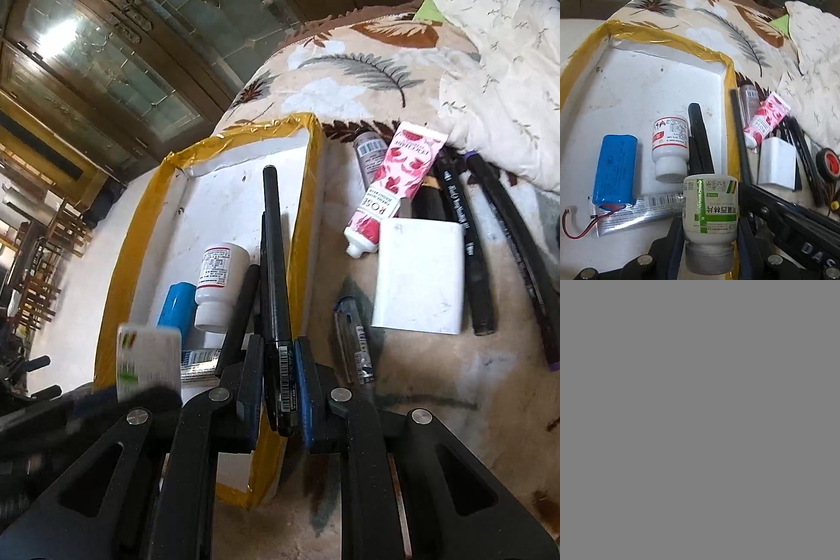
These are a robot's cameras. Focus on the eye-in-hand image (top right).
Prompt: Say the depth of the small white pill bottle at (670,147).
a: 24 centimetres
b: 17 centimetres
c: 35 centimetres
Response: b

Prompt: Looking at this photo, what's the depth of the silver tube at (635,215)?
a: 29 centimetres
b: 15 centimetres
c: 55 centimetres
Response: b

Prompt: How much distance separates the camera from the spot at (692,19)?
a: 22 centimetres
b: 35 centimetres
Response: b

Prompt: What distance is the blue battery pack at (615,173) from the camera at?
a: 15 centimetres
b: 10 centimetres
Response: a

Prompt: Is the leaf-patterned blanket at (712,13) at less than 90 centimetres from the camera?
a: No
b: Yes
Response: b

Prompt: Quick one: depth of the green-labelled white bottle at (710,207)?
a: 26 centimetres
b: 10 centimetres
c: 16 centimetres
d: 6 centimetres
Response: b

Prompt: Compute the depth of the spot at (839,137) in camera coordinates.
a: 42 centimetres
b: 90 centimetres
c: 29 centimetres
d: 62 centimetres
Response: c

